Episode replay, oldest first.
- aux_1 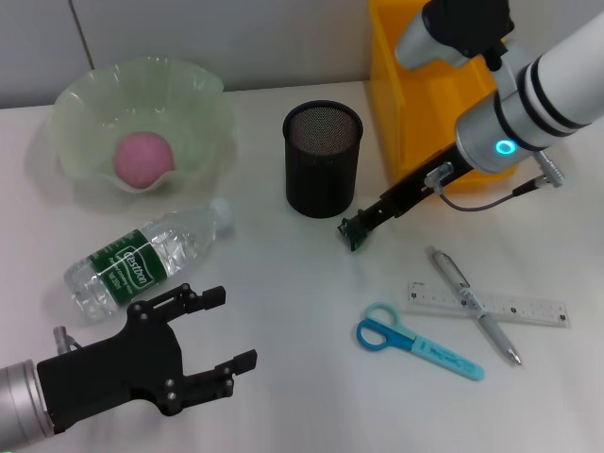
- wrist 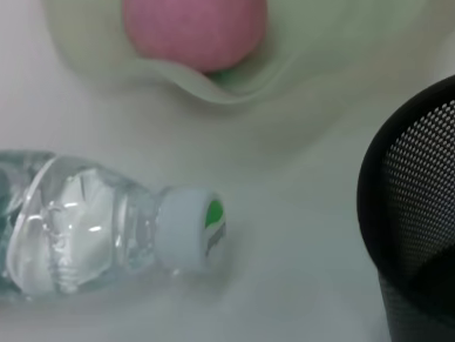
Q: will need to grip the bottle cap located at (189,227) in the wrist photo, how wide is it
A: 0.027 meters
